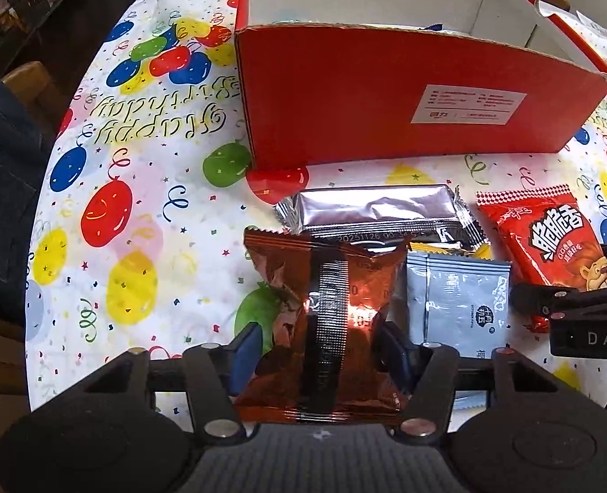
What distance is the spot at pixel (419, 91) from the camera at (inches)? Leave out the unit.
6.6
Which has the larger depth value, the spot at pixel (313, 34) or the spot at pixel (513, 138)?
spot at pixel (513, 138)
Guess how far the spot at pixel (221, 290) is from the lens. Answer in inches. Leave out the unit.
7.4
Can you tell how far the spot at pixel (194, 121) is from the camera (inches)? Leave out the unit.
9.6
